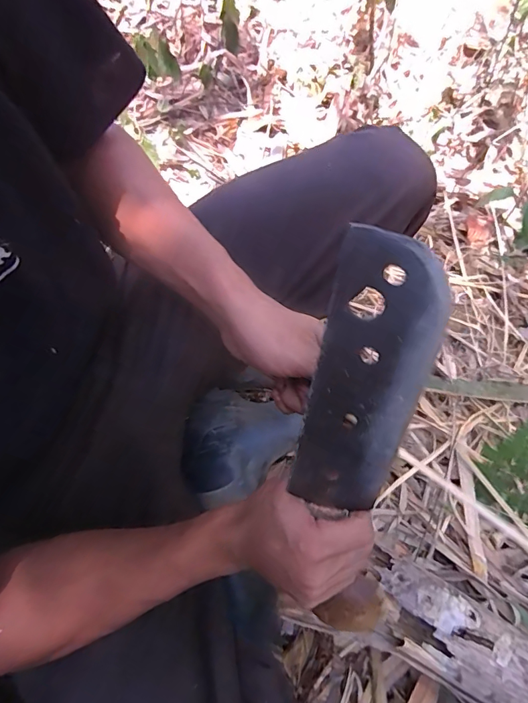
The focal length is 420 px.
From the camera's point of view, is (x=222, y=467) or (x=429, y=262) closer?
(x=429, y=262)

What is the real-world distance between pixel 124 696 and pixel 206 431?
28.5cm

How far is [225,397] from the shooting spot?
2.068ft

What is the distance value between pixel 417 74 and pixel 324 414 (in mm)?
1253

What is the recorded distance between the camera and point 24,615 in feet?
1.055

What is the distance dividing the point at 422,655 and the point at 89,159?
0.624 m

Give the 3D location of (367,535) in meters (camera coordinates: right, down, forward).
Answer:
(0.078, 0.139, 0.318)

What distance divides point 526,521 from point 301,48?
3.962 feet

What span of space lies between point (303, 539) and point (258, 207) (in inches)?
13.68

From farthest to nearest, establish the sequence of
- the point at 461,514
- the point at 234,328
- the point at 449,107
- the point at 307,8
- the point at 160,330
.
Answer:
1. the point at 307,8
2. the point at 449,107
3. the point at 461,514
4. the point at 160,330
5. the point at 234,328

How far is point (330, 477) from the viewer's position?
0.316 m

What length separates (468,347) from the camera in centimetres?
82.6

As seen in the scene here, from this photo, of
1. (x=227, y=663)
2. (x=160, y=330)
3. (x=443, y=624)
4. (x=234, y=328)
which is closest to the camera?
(x=234, y=328)

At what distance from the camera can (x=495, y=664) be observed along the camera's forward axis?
473mm

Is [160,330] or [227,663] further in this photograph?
[160,330]

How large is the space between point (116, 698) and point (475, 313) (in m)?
0.842

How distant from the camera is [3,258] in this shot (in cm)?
25.9

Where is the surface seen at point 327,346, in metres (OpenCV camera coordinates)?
(0.040, -0.003, 0.260)

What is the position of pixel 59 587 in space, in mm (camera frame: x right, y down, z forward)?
(-159, 184, 334)

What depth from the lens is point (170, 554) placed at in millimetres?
346

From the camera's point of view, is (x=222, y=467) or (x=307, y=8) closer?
(x=222, y=467)

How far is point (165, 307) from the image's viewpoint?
460 millimetres

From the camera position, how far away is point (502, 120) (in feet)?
3.437
